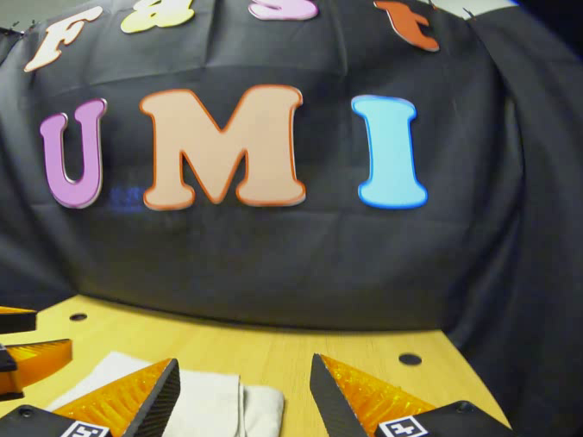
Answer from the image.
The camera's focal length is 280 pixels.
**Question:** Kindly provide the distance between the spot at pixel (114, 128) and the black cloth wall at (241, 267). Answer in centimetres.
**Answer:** 52.3

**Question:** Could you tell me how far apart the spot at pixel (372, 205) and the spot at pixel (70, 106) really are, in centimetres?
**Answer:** 87.3

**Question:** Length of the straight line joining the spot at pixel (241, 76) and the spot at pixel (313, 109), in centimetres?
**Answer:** 19.3

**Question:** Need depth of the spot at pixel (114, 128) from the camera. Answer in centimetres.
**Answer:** 56.5

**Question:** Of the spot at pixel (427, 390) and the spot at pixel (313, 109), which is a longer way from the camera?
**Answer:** spot at pixel (313, 109)

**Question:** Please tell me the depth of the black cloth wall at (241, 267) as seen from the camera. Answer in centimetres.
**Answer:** 62.7

